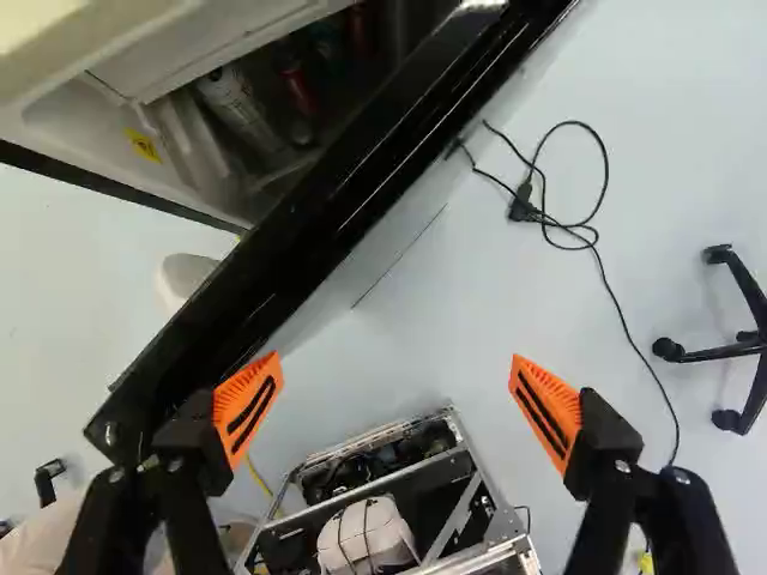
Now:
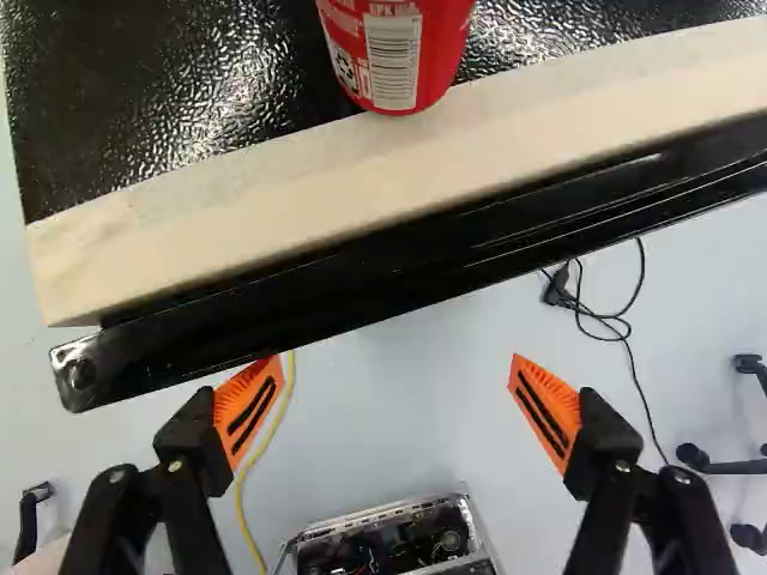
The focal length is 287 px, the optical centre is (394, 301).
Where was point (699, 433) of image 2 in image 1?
[673, 327]
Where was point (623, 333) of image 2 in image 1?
[591, 240]
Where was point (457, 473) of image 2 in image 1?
[442, 390]
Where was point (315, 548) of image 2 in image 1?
[317, 473]
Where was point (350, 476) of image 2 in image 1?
[342, 408]
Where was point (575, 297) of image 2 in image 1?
[541, 210]
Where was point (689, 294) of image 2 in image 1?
[655, 192]
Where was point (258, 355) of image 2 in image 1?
moved
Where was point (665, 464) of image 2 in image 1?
[641, 361]
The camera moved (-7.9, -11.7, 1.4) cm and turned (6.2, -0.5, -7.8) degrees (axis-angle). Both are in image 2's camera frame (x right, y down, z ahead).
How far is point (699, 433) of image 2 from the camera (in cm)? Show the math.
Match in image 1: (673, 327)
Lens distortion: too large to triangulate
Depth ≈ 94.0 cm
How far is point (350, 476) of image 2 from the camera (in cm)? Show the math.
Match in image 1: (342, 408)
Lens distortion: small
Corrected for the turn = (342, 408) rotated by (-6.2, 0.5, 7.8) degrees = (325, 436)
Parallax in y = 436 - 476 = -40 px
Pixels from centre = 436 - 301 = 135 px
Depth = (focal length · move down - pixels from centre · move ahead) / parallax = (287 · (-11.7) - 135 · 1.4) / (-40) = (-3357.9 - 189) / (-40) = -3546.9 / (-40) = 88.7 cm
